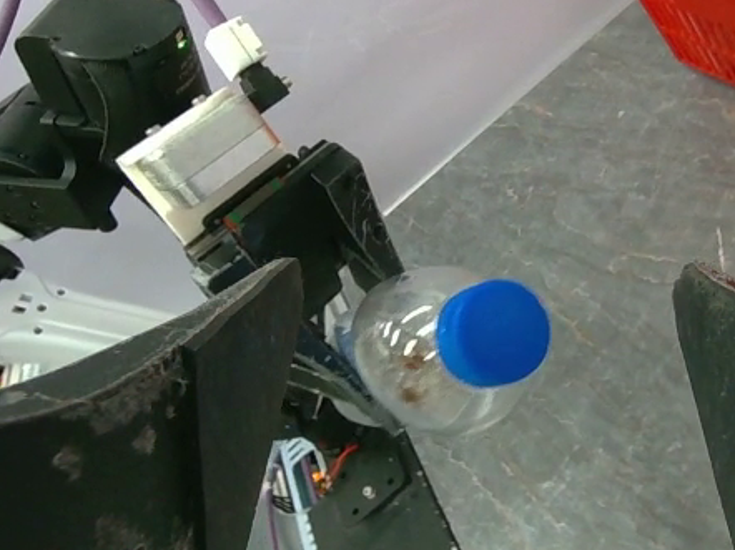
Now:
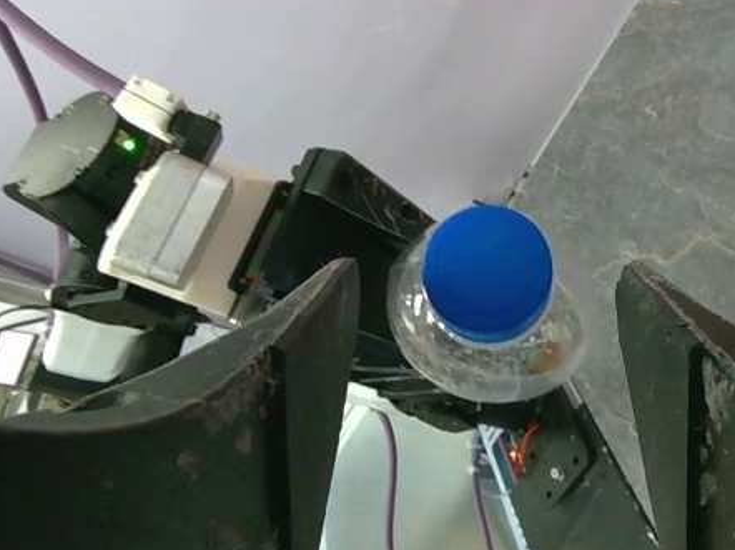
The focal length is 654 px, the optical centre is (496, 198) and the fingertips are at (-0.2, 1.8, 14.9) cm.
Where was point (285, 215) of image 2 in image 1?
[284, 186]
